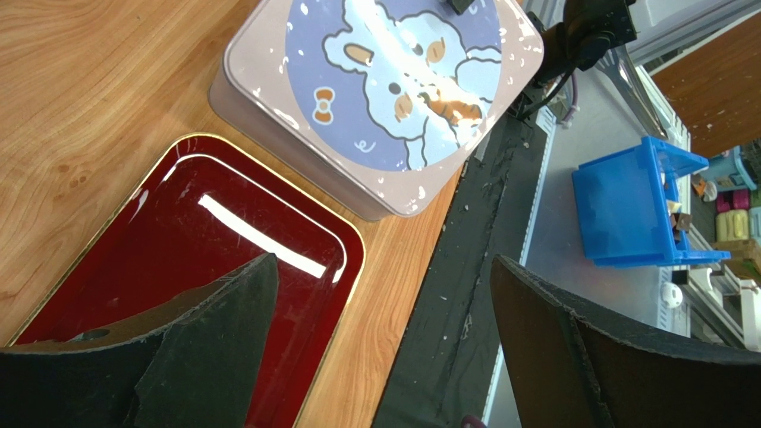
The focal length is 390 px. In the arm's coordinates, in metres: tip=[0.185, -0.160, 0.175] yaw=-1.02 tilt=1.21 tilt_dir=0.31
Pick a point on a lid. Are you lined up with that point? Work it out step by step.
Lid: at (387, 79)
Spot straight below the gripper: (263, 292)
Gap right in the picture ~ 0.052 m
Gap up in the picture ~ 0.151 m
Picture right, in the arm's axes = (cos(yaw), sin(yaw)) = (cos(-1.02), sin(-1.02)) = (0.523, -0.852)
Picture up, in the arm's axes = (-sin(yaw), cos(yaw)) = (0.852, 0.523)
Move = gap right * picture right + gap up * picture up = 0.052 * (0.523, -0.852) + 0.151 * (0.852, 0.523) = (0.156, 0.035) m
Target = tip + move = (0.185, -0.160) + (0.156, 0.035) = (0.341, -0.125) m
Length of the move = sqrt(0.156**2 + 0.035**2) = 0.160 m
Lined up (within 0.02 m)? 0.160 >= 0.02, so no
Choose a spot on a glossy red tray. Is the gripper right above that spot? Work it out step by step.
Glossy red tray: at (212, 211)
Spot straight below the gripper: (263, 292)
Gap right in the picture ~ -0.043 m
Gap up in the picture ~ 0.054 m
Picture right, in the arm's axes = (cos(yaw), sin(yaw)) = (cos(-1.02), sin(-1.02)) = (0.523, -0.852)
Picture up, in the arm's axes = (-sin(yaw), cos(yaw)) = (0.852, 0.523)
Move = gap right * picture right + gap up * picture up = -0.043 * (0.523, -0.852) + 0.054 * (0.852, 0.523) = (0.024, 0.065) m
Target = tip + move = (0.185, -0.160) + (0.024, 0.065) = (0.209, -0.095) m
Length of the move = sqrt(0.024**2 + 0.065**2) = 0.069 m
Lined up (within 0.02 m)? 0.069 >= 0.02, so no
